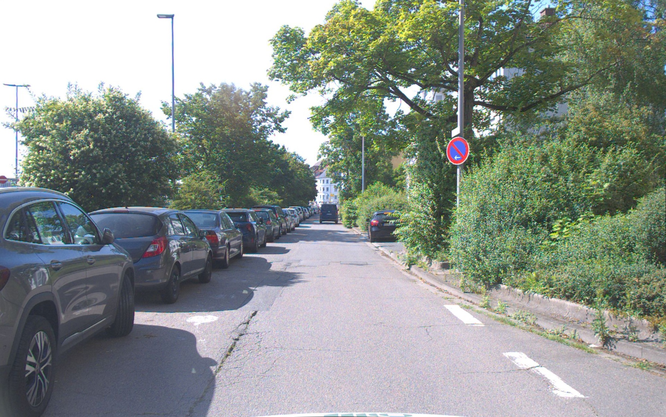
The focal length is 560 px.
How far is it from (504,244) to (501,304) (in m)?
1.47

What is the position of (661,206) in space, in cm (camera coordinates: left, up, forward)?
(-403, -2, 699)

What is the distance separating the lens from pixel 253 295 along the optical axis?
9.96 metres

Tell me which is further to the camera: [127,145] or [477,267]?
[127,145]

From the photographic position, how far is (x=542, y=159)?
1021 cm

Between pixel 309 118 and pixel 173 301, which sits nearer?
pixel 173 301

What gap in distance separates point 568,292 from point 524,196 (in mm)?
2702

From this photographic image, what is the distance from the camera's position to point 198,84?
94.9ft

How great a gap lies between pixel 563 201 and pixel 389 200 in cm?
2555

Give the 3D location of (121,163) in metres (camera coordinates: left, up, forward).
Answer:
(4.72, 0.86, 12.18)

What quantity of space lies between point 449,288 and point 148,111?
356 inches

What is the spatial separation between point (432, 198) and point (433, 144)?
4.12 ft

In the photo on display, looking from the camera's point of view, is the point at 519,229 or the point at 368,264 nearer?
the point at 519,229

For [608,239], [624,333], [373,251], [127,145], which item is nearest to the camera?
[624,333]

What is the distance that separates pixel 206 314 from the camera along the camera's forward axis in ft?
26.6

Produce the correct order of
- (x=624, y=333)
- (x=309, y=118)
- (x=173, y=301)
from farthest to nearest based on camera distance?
(x=309, y=118) → (x=173, y=301) → (x=624, y=333)

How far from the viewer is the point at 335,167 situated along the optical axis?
69035mm

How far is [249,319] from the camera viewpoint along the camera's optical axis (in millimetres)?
7789

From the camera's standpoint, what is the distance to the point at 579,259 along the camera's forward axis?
814 centimetres

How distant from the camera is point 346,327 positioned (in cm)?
729

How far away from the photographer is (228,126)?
3035cm

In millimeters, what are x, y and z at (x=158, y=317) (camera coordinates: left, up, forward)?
(2646, -1567, 8207)

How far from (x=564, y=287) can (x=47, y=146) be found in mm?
9984
